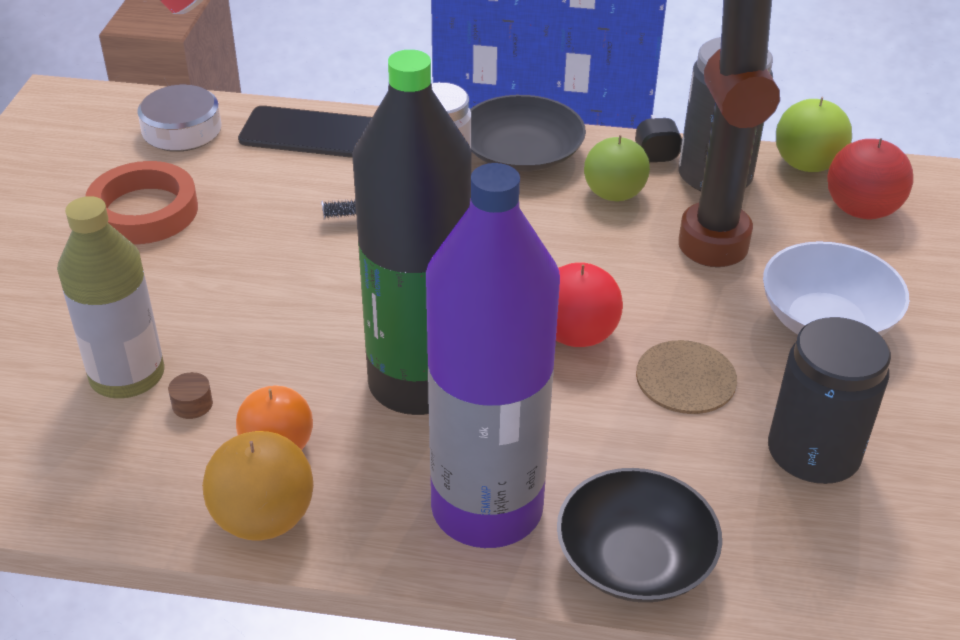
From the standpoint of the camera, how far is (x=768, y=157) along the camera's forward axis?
132.4 cm

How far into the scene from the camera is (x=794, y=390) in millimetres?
942

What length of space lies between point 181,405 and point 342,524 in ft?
0.587

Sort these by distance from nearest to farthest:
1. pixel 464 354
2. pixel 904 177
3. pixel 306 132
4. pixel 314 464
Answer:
pixel 464 354
pixel 314 464
pixel 904 177
pixel 306 132

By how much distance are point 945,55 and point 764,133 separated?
0.610m

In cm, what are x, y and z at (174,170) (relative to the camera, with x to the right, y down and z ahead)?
(-30.8, -15.1, 125.3)

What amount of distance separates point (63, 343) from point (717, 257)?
0.603 m

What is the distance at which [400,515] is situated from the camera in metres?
0.960

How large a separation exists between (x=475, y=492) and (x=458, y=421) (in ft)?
0.231

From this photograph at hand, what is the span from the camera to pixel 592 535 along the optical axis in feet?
3.086

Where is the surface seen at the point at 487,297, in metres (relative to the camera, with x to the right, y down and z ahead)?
(0.005, -0.014, 0.778)

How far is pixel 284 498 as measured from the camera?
35.43 inches

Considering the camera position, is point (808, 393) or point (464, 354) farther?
point (808, 393)

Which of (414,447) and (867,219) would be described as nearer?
(414,447)

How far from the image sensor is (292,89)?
9.431ft

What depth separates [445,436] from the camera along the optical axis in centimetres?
87.3

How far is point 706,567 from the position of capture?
0.898m

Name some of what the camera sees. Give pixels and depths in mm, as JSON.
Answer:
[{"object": "bowl", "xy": [639, 534], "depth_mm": 944}, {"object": "cylinder", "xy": [190, 395], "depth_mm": 1023}]
